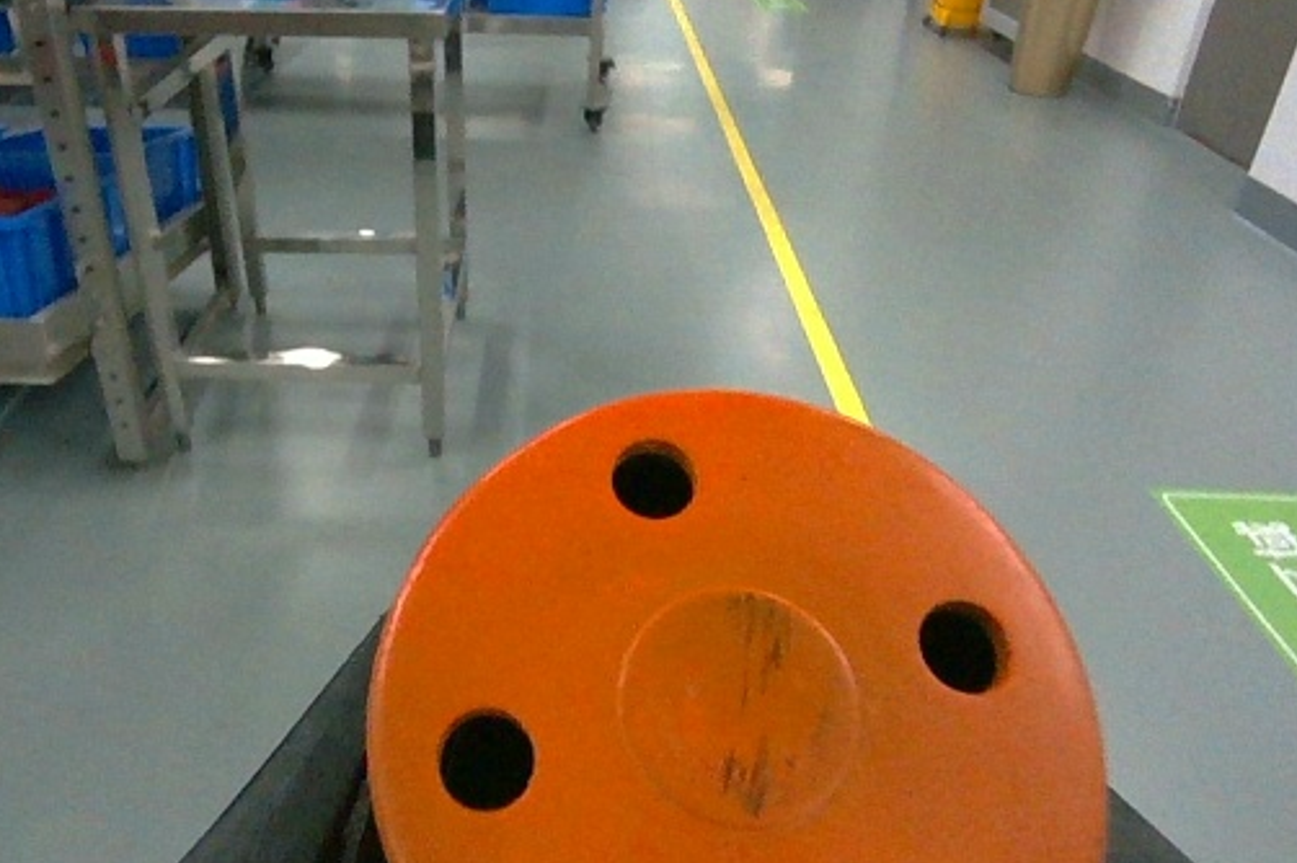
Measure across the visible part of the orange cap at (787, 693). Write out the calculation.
Physical size ≈ 4.6 cm
Edge pixels: (373, 693), (1089, 693)
Apparent size = 1089 - 373 = 716 px
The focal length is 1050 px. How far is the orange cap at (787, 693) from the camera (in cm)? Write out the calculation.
Distance from the camera = focal length * physical size / apparent size = 1050 * 4.6 / 716 = 6.7 cm
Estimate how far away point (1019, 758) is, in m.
0.065
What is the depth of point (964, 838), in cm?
6.4
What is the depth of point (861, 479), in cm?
6.9
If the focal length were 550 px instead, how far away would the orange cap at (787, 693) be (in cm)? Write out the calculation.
Distance from the camera = focal length * physical size / apparent size = 550 * 4.6 / 716 = 3.5 cm
